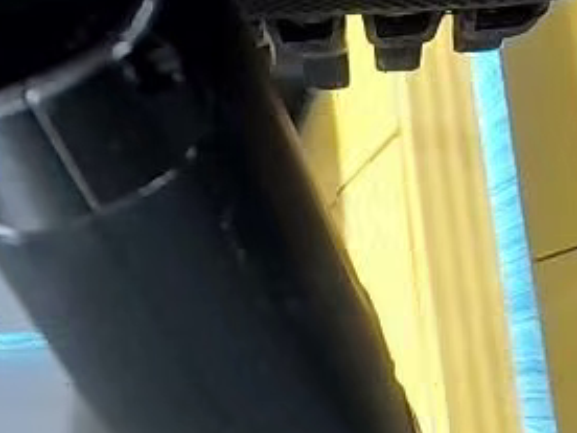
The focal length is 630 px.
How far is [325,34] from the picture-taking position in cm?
10.8

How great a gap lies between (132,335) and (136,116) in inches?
0.91

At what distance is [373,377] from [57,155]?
0.046 metres

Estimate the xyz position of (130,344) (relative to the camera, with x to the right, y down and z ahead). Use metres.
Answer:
(-0.016, 0.013, 0.066)

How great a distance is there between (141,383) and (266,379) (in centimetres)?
1.3

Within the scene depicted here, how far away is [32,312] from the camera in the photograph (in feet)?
0.227

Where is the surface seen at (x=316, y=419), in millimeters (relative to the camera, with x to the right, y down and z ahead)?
(3, 24, 74)

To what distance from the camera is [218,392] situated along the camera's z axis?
2.71 inches

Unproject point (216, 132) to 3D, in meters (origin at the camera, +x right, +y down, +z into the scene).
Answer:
(-0.007, -0.008, 0.060)

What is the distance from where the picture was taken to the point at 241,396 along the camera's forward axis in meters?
0.069

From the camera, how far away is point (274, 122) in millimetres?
66

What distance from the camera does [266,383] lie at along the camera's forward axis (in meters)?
0.070

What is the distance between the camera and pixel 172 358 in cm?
6.7

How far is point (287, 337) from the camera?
0.227 ft

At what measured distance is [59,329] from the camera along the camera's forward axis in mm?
68
